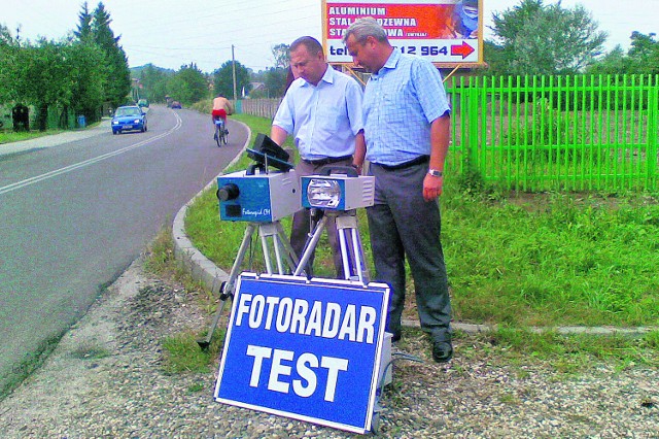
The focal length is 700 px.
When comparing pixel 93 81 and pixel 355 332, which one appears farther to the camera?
pixel 93 81

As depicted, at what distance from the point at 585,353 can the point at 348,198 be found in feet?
5.62

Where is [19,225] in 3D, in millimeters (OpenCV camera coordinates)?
(-3879, 71, 8781)

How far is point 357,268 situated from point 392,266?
0.63 m

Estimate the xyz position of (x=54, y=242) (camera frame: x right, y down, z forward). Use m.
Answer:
(-3.01, 0.25, 7.69)

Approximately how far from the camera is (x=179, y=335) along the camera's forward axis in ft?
14.6

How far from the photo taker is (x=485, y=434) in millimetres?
3176

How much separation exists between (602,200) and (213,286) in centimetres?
540

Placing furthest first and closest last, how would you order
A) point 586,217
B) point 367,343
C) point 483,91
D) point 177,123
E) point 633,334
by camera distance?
point 177,123 → point 483,91 → point 586,217 → point 633,334 → point 367,343

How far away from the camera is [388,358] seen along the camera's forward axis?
3.47m

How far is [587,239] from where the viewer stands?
632 centimetres

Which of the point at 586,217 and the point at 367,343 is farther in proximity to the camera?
the point at 586,217

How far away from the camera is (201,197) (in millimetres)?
9336

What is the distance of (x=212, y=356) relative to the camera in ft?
13.5

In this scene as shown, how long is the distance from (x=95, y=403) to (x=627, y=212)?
5.62 metres

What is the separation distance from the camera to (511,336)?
13.7 feet

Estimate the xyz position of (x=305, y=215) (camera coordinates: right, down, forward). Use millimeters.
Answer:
(-156, -23, 4523)

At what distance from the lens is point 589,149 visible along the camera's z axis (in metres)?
9.04

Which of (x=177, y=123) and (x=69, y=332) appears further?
(x=177, y=123)

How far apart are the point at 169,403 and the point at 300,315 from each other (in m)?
0.85

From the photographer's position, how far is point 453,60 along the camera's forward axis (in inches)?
366

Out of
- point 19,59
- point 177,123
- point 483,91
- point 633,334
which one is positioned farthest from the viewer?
point 177,123

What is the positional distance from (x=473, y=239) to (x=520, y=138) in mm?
3257
